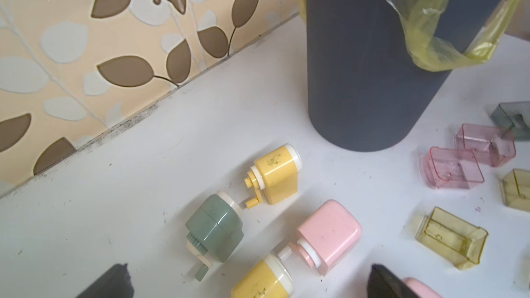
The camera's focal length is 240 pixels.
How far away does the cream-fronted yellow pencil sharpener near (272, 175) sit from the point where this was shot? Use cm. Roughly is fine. 33cm
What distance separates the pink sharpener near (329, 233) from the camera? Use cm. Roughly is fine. 28cm
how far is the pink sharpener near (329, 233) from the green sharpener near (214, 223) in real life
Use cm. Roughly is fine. 14cm
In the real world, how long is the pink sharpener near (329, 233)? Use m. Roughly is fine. 0.08m
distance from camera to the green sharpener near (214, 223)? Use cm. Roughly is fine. 31cm
